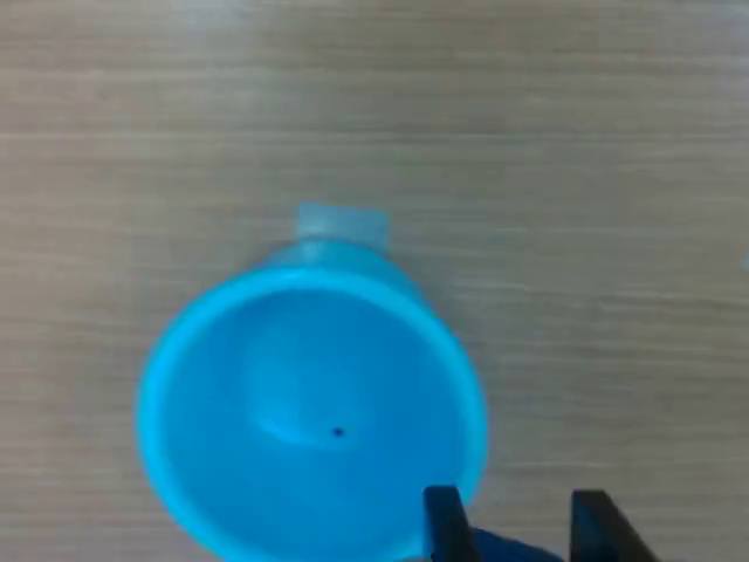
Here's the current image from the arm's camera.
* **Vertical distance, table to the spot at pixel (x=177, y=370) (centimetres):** 7.0
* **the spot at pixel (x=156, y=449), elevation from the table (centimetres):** 7.2
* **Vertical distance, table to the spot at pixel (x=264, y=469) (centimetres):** 3.4
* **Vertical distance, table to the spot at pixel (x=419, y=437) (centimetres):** 3.0
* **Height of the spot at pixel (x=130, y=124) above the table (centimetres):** 0.0
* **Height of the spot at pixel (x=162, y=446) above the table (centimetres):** 7.1
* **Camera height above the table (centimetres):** 25.9
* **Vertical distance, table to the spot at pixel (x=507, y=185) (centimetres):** 0.0
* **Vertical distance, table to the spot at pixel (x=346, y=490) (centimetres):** 3.7
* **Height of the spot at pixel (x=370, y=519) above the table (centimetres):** 5.5
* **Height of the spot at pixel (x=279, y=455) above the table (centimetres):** 2.1
